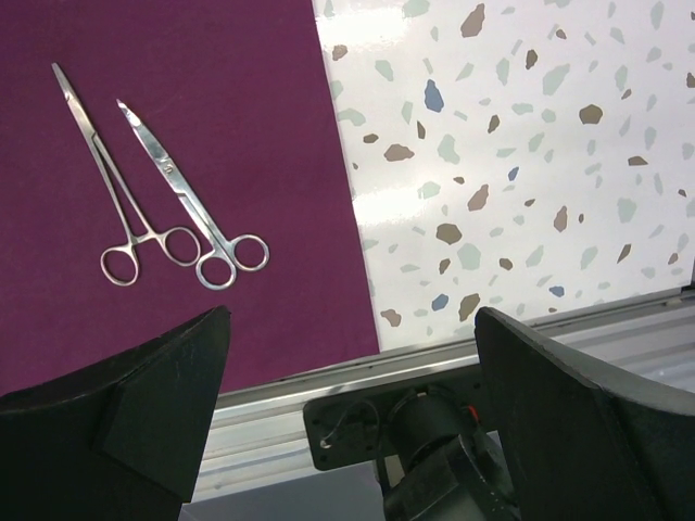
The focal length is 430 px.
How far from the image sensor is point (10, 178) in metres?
0.26

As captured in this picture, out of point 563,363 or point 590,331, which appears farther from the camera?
point 590,331

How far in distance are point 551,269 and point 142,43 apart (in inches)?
13.22

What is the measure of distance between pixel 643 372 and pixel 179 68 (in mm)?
464

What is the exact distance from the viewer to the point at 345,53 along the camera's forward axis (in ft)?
0.90

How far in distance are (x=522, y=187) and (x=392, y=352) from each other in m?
0.17

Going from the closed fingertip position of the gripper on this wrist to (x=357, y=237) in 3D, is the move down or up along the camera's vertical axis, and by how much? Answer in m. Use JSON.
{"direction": "up", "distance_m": 0.040}

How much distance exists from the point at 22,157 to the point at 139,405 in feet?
0.84

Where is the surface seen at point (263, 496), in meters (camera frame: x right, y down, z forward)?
(-0.083, 0.206, 0.381)

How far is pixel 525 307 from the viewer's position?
0.36m

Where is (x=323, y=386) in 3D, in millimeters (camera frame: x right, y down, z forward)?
(-28, 100, 357)

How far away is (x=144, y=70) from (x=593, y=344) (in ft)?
1.36

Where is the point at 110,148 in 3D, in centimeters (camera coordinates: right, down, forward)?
(-15.5, -7.5, 26.7)

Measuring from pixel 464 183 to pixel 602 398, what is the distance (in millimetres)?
261

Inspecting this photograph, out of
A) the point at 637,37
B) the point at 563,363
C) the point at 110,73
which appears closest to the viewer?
the point at 563,363

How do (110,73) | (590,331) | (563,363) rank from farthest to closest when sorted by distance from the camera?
(590,331) > (110,73) > (563,363)

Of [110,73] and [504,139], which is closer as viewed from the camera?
[110,73]

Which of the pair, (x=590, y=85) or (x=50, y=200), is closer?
(x=50, y=200)

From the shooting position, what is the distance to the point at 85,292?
0.966 ft

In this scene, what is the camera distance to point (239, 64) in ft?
0.87

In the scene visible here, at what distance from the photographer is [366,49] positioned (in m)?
0.28

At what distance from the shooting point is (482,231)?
33.3cm

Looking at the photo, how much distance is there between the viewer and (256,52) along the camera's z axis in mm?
263

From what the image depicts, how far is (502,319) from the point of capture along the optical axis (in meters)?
0.13

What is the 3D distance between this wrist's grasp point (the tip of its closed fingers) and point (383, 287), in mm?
186

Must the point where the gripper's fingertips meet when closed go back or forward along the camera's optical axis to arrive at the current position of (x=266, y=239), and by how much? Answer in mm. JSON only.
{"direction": "forward", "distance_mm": 154}

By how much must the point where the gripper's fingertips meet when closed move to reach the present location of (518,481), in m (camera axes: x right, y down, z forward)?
(0.044, 0.038, -0.039)
